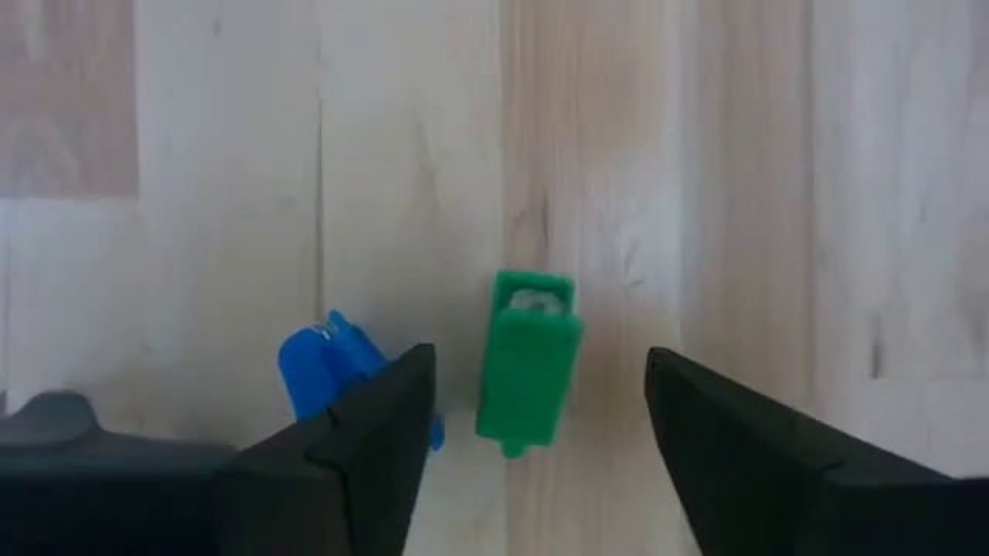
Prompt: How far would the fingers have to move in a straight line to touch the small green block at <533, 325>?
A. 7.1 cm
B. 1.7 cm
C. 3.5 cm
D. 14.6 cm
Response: B

